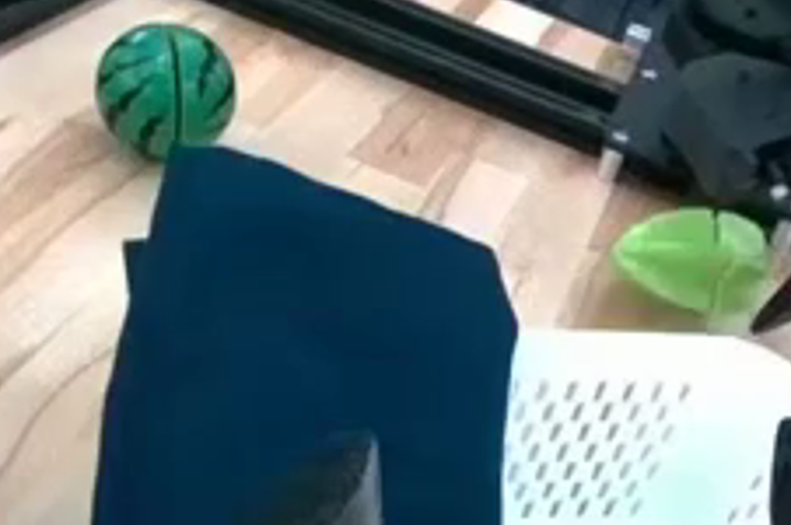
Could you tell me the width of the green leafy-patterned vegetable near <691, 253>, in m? About 0.048 metres across.
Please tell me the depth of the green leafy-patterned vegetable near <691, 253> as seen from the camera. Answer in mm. Somewhere near 541 millimetres.
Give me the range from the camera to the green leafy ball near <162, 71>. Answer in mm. That's 509 millimetres.
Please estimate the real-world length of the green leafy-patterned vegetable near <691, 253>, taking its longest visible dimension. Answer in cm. My estimate is 7.1 centimetres.
